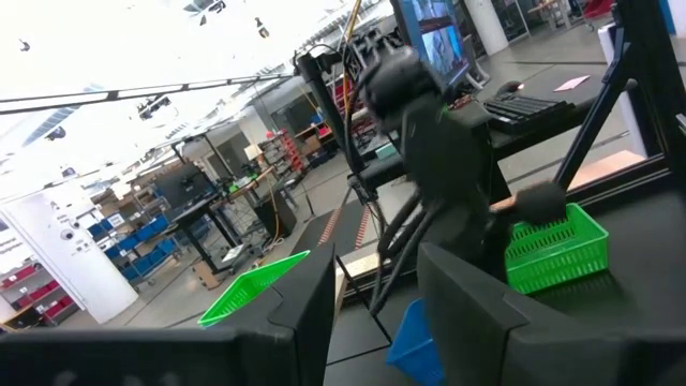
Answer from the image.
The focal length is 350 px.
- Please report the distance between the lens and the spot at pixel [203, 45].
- 440.7 cm.
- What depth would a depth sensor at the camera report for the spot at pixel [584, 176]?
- 71.7 cm.
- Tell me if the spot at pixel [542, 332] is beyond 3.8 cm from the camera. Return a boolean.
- True
